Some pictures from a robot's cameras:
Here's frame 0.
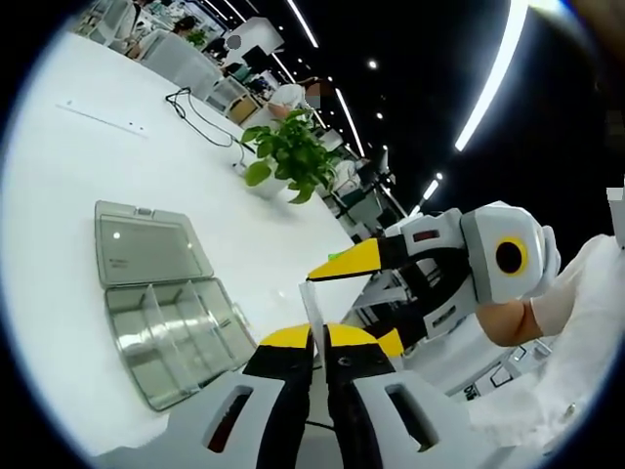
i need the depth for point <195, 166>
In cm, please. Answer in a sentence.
It's 43.8 centimeters away.
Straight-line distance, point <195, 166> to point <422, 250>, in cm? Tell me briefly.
Looks like 52.3 centimeters.
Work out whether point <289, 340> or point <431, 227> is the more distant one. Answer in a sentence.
The more distant is point <431, 227>.
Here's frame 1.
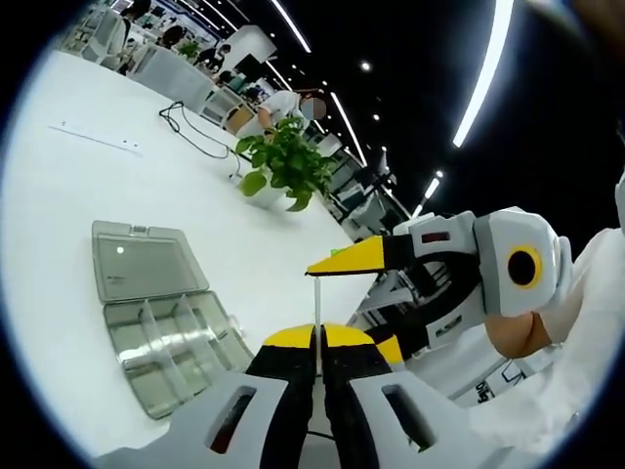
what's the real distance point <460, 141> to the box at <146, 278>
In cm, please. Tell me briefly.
Best guess: 313.0 centimeters.
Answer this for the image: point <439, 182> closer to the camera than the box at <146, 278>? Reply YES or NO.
NO.
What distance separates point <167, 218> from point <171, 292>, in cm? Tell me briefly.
Straight line: 18.3 centimeters.
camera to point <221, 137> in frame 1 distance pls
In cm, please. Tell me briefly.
Looks like 88.4 centimeters.
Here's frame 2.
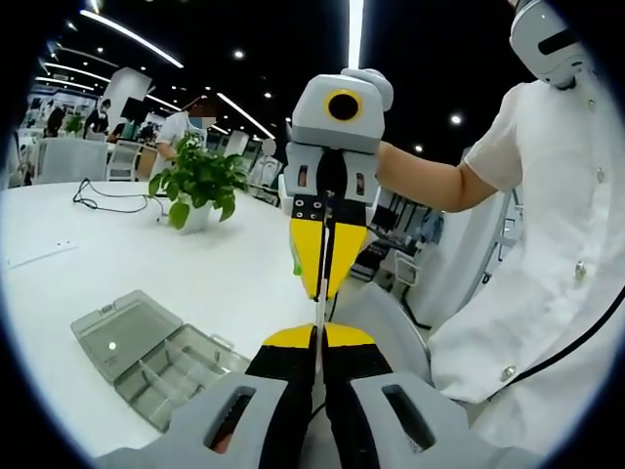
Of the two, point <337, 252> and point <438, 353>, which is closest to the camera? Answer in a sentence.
Point <337, 252> is closest.
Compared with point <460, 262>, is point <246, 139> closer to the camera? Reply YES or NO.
NO.
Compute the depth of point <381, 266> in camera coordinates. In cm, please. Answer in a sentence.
The depth is 280.5 centimeters.
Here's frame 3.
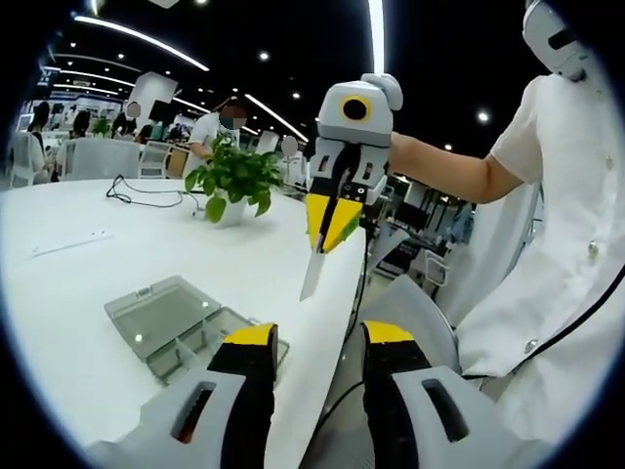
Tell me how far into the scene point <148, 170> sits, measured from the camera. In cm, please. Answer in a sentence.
It's 196.6 centimeters away.
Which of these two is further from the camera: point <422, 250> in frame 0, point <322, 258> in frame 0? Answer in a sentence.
That would be point <322, 258> in frame 0.
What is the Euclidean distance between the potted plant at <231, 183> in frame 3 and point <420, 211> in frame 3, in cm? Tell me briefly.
Estimated: 303.6 centimeters.
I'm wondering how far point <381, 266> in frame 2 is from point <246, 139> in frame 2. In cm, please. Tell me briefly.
Somewhere around 443.1 centimeters.
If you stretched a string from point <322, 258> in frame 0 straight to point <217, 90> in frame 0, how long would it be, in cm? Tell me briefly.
Approximately 266.2 centimeters.
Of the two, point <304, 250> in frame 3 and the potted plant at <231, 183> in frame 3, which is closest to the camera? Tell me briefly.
the potted plant at <231, 183> in frame 3
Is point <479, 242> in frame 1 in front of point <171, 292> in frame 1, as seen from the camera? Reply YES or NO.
YES.
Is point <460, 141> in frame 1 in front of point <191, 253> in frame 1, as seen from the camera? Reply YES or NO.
NO.
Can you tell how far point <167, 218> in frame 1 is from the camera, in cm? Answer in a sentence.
I'd say 30.5 centimeters.
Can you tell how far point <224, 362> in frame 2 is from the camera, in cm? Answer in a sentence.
I'd say 22.4 centimeters.
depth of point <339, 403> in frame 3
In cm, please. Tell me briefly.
Maybe 21.2 centimeters.
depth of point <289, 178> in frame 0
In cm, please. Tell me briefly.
Maybe 64.4 centimeters.
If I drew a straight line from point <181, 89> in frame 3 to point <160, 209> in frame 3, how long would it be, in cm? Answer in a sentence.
The distance is about 535.8 centimeters.
